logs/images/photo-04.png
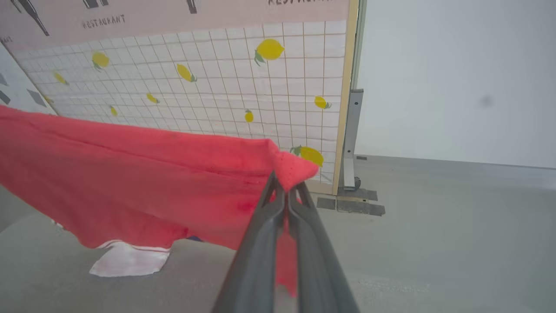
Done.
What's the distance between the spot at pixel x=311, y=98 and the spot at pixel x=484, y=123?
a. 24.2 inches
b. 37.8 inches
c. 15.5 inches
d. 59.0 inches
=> a. 24.2 inches
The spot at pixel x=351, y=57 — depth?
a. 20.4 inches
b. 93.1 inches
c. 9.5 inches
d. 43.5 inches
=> a. 20.4 inches
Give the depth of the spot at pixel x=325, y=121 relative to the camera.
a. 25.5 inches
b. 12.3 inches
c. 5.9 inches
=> a. 25.5 inches
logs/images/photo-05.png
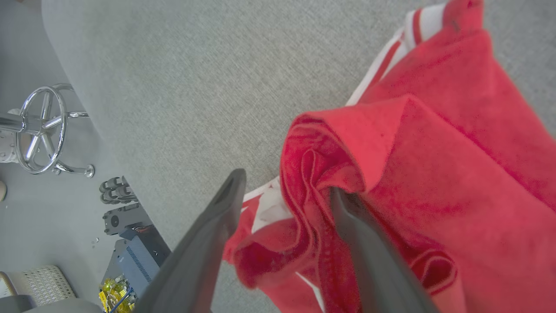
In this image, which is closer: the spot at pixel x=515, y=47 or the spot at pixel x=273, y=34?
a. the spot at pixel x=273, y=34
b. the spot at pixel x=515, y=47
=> b. the spot at pixel x=515, y=47
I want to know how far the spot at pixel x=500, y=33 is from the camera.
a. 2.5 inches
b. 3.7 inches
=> b. 3.7 inches
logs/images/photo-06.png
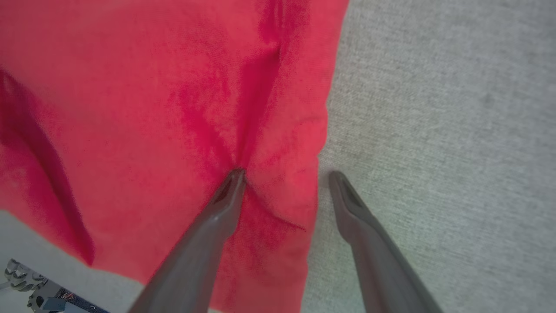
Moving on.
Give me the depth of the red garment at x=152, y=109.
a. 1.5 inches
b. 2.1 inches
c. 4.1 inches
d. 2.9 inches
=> c. 4.1 inches
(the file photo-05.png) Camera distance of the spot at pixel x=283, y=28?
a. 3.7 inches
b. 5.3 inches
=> b. 5.3 inches
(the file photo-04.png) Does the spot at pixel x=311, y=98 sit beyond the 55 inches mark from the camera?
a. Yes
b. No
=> b. No
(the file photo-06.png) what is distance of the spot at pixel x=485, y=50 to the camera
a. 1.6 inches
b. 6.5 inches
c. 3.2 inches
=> c. 3.2 inches
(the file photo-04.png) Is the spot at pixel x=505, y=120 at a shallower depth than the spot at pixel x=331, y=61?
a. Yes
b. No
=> b. No
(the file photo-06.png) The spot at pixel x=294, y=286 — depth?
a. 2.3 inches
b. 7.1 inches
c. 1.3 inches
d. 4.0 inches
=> d. 4.0 inches
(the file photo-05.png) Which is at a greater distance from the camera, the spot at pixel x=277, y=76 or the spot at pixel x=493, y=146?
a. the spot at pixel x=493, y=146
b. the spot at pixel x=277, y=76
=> b. the spot at pixel x=277, y=76
